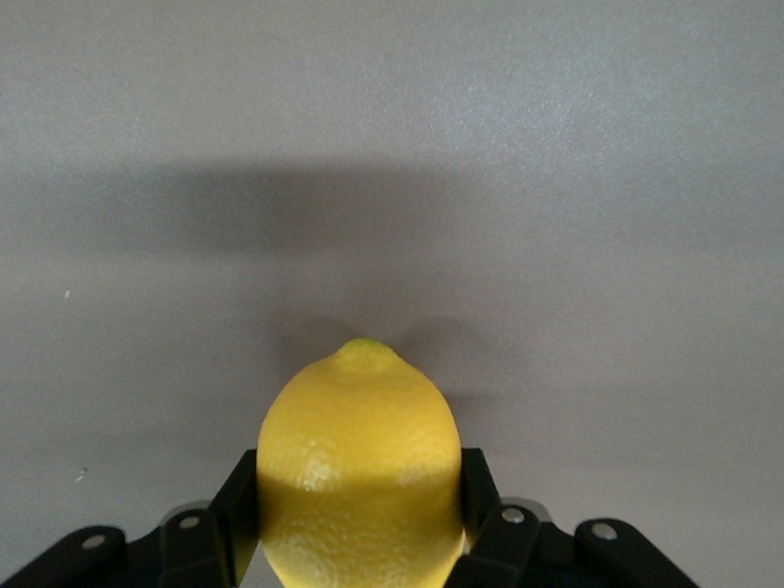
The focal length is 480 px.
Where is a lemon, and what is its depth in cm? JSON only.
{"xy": [358, 462], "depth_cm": 12.1}
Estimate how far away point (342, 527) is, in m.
0.119
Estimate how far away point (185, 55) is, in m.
0.155
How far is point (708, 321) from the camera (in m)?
0.172
